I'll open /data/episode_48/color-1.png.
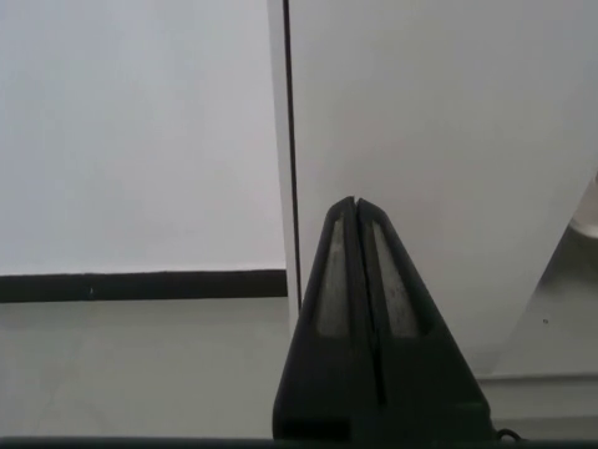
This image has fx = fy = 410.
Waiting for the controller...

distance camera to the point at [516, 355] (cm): 51.5
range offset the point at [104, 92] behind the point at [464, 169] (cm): 23.9
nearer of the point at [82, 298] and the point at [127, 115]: point at [127, 115]
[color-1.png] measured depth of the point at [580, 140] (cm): 28.0
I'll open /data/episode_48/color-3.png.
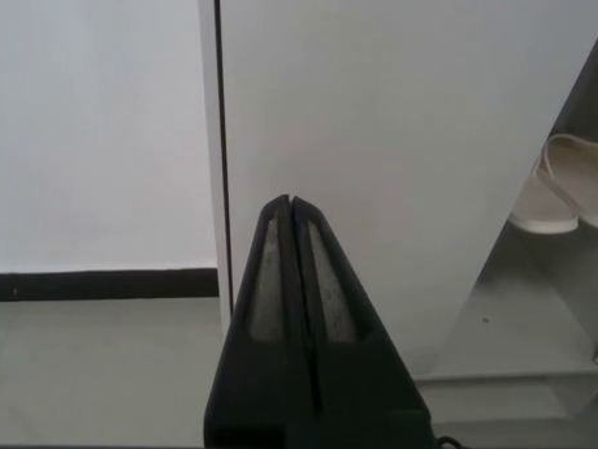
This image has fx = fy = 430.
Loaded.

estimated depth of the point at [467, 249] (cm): 38.5
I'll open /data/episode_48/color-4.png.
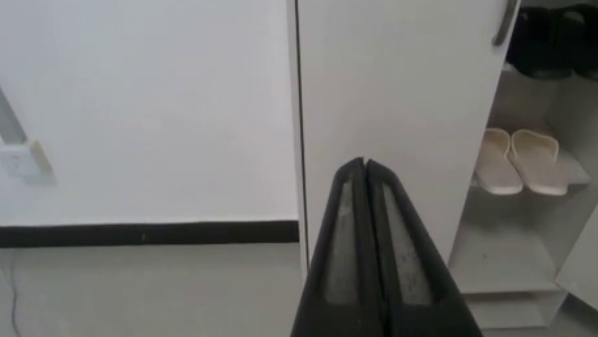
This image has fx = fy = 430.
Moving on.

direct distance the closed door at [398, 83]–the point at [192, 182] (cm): 55.5
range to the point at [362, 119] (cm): 51.6
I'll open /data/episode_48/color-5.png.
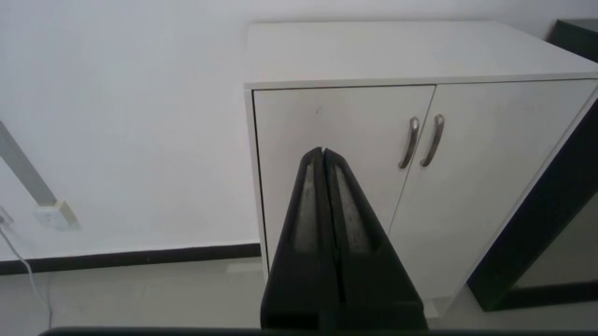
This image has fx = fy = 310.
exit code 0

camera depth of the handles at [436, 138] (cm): 43.2
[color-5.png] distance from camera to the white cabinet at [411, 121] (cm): 41.5
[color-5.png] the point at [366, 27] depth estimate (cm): 54.4
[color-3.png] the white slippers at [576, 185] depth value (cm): 47.6
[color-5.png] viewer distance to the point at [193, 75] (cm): 61.5
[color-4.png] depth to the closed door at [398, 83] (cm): 48.9
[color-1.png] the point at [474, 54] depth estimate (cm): 24.0
